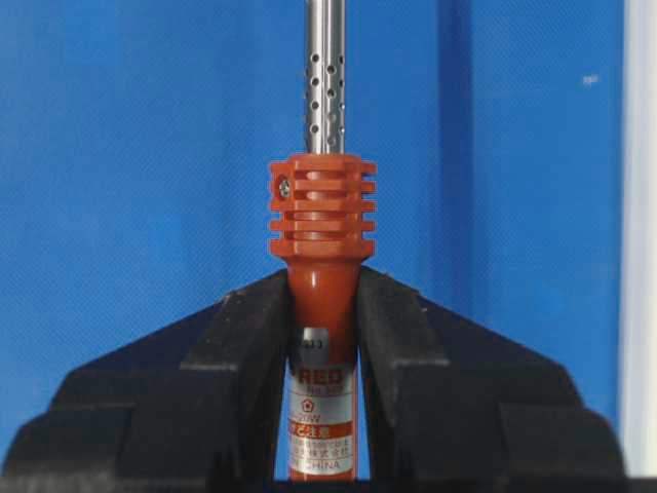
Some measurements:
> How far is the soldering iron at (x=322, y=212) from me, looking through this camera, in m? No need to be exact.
Approximately 0.15 m.
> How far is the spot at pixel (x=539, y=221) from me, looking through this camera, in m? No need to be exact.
That's 0.22 m.
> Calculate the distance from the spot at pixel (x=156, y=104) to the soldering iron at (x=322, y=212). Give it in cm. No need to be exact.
The distance is about 9 cm.
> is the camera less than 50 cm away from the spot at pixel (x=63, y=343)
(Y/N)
Y.
